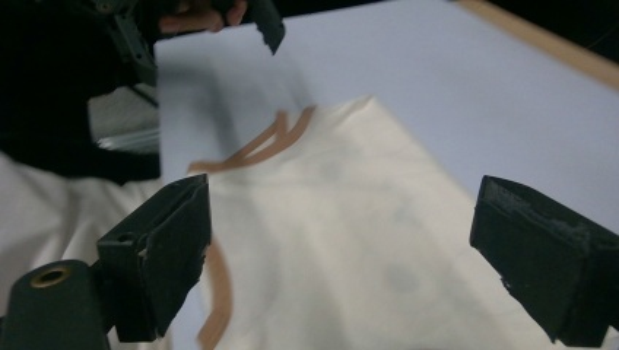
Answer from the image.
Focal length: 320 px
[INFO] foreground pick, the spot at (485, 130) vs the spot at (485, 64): the spot at (485, 130)
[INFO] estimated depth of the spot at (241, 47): 48.4cm
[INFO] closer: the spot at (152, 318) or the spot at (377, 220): the spot at (152, 318)
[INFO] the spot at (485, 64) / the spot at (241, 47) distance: 35.1cm
